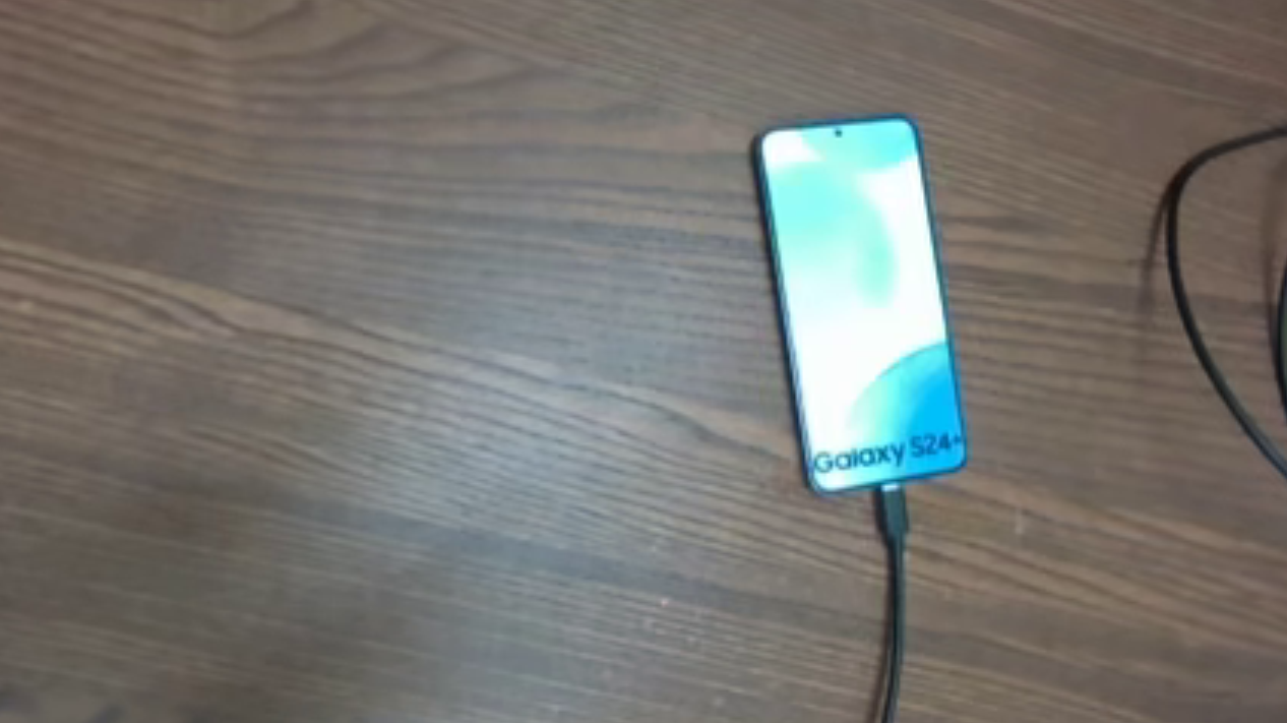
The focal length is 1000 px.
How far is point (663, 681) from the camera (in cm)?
41.3
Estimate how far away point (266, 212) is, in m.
0.39
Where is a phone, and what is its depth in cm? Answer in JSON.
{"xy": [846, 205], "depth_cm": 42.3}
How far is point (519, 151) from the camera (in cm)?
40.5
